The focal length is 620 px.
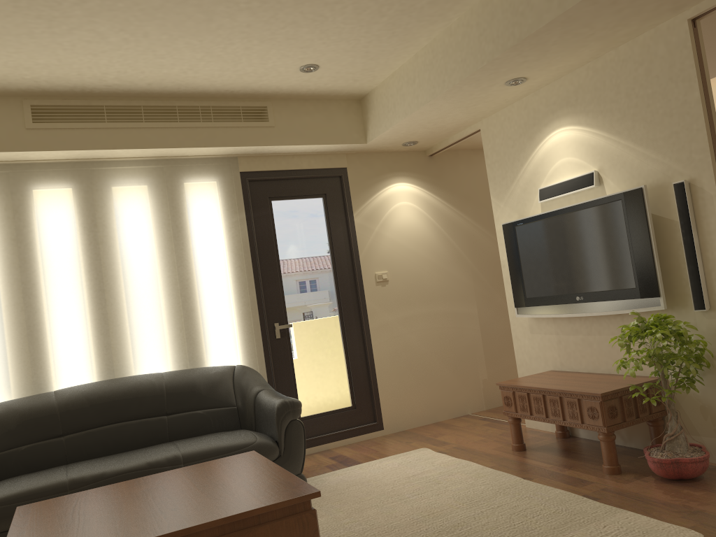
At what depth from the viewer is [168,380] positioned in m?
4.53

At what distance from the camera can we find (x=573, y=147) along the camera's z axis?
4.37 m

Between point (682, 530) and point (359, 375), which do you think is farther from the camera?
point (359, 375)

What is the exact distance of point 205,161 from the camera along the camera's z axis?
16.9 ft

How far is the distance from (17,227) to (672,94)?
4.48 metres

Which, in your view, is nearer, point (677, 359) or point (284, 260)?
point (677, 359)

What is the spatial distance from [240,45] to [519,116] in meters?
2.18

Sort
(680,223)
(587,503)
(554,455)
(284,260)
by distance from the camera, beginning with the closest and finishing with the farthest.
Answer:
(587,503)
(680,223)
(554,455)
(284,260)

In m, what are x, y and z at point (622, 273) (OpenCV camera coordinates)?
(1.69, 0.03, 3.96)

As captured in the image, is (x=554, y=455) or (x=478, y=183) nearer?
(x=554, y=455)

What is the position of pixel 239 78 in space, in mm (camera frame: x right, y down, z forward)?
(-884, -1416, 4626)

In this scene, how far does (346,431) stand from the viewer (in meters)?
5.45

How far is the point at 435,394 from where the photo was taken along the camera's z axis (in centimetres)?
586

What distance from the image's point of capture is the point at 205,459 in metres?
3.91

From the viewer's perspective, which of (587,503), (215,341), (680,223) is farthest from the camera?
(215,341)

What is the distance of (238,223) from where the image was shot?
17.1 feet

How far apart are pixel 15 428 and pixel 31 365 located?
22.5 inches

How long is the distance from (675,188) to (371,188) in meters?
2.79

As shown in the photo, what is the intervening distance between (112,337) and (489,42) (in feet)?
11.2

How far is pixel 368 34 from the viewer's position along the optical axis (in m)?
4.18

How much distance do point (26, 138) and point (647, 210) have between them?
4165 mm

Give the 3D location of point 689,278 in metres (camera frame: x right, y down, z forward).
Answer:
(1.94, 0.06, 3.62)

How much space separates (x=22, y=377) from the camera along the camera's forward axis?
14.6ft
